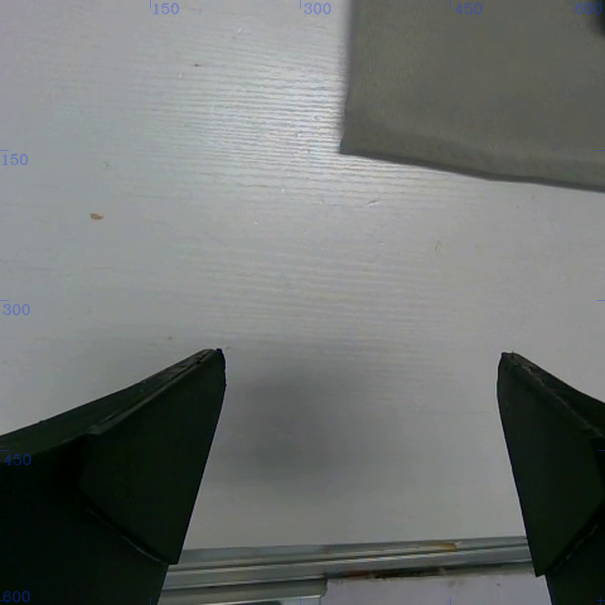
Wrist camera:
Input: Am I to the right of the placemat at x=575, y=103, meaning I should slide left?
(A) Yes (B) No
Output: (B) No
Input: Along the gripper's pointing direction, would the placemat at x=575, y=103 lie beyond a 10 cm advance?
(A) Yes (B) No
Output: (A) Yes
